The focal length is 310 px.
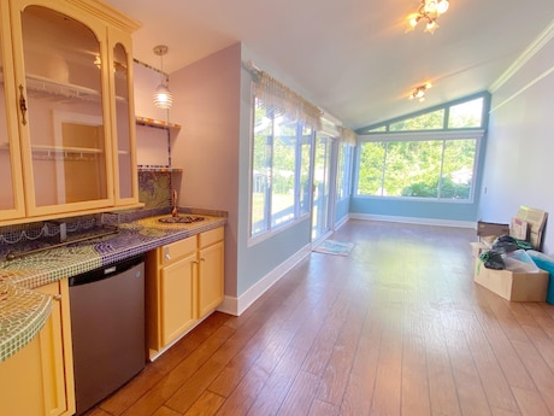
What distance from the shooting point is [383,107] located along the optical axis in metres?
6.55

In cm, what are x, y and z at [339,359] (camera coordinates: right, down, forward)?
(41, 106, 226)

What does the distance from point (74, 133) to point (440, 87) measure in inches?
245

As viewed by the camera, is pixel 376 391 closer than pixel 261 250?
Yes

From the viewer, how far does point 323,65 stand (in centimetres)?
349

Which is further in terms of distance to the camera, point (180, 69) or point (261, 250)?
point (261, 250)

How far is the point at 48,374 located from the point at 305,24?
279 cm

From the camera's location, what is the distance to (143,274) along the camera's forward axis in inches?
73.8

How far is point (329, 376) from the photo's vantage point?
81.2 inches

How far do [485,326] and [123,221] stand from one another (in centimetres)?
313

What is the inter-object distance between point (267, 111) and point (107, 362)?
251cm

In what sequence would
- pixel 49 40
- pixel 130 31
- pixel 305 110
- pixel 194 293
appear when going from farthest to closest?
pixel 305 110
pixel 194 293
pixel 130 31
pixel 49 40

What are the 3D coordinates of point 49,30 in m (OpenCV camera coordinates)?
(-1.22, -0.95, 1.55)

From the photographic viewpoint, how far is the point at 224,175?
105 inches

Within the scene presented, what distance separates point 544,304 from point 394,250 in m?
2.10

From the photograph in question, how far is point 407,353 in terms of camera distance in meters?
2.39

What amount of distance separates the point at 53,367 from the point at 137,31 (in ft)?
6.92

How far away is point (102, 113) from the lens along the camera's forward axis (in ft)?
5.80

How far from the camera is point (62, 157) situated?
5.52 ft

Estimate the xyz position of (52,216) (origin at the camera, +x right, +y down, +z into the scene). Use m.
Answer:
(-1.17, 0.04, 1.49)

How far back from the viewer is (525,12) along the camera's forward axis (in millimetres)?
3619

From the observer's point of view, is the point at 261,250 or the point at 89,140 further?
the point at 261,250

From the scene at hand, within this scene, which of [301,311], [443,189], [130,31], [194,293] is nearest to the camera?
[130,31]
